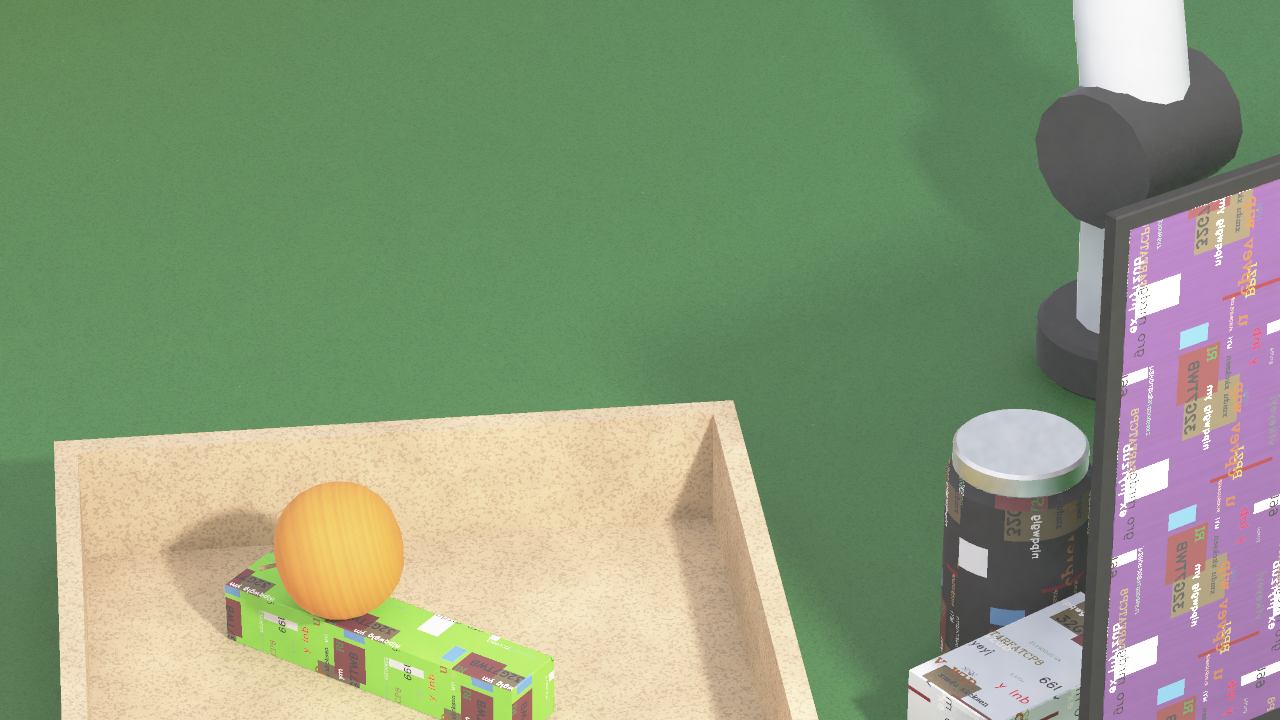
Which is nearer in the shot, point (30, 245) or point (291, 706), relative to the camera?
point (291, 706)

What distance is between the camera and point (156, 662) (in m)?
2.771

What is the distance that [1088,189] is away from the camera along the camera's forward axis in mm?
2972

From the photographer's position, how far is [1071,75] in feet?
11.223

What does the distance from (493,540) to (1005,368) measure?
379 mm

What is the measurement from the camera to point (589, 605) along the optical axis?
2822 millimetres

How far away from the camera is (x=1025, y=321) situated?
311.7cm

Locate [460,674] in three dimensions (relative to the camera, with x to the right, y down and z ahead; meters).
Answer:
(-0.099, 0.174, 2.695)

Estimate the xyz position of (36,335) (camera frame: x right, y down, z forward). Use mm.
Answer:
(-384, -16, 3102)

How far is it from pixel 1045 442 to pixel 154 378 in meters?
0.633

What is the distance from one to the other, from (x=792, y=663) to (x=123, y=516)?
44.9cm

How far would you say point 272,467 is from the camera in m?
2.853

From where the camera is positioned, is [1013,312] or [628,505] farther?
[1013,312]

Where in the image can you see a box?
(395, 652)

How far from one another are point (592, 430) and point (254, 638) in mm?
242

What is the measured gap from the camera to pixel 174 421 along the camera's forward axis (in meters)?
3.009

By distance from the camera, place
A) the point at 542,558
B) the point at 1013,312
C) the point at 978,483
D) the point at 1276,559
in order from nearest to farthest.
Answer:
1. the point at 1276,559
2. the point at 978,483
3. the point at 542,558
4. the point at 1013,312

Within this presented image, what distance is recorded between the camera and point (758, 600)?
2.708 m
